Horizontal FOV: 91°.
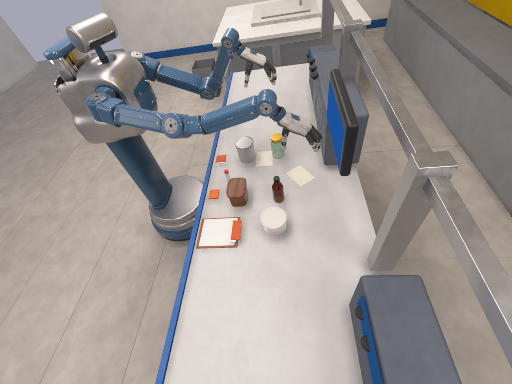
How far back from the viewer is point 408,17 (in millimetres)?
3417

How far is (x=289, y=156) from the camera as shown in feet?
4.717

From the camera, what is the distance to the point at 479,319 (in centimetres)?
158.8

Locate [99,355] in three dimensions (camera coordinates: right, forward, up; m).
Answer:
(-1.096, 1.776, -1.145)

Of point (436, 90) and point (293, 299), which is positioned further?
point (436, 90)

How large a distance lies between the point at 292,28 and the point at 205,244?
270.6cm

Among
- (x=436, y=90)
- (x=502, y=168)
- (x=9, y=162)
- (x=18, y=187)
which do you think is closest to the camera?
(x=502, y=168)

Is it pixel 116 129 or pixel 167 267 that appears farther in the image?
pixel 167 267

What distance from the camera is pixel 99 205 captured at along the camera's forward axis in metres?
2.741

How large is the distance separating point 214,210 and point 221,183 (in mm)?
180

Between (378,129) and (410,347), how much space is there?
272.4cm

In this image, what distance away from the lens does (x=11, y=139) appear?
398.0 centimetres

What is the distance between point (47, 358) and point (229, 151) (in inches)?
77.81

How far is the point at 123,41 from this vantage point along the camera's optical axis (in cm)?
511.7

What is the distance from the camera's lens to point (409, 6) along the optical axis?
132.79 inches

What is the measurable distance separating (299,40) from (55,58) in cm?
239.7

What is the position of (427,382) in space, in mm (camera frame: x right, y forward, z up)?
(366, 542, -407)

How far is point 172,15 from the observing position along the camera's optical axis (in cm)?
473.1

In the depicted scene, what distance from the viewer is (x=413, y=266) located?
1852 millimetres

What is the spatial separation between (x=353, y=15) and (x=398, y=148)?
60.90 inches

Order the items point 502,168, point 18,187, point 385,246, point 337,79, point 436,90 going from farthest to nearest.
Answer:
point 18,187
point 436,90
point 502,168
point 385,246
point 337,79

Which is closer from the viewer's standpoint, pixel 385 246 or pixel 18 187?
pixel 385 246

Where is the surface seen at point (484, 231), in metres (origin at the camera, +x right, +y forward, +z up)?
(1.749, 1.942, -0.302)
